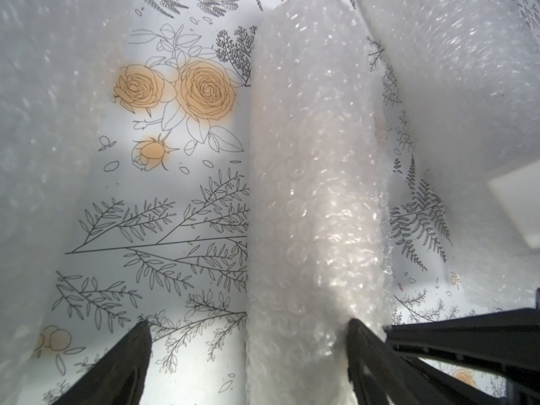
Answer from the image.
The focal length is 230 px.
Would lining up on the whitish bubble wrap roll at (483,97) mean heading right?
yes
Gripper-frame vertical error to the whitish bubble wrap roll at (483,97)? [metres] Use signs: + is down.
-0.077
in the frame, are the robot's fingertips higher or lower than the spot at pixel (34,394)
higher
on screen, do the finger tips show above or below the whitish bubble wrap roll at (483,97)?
below
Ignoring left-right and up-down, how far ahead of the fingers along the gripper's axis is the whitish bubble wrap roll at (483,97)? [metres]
0.114
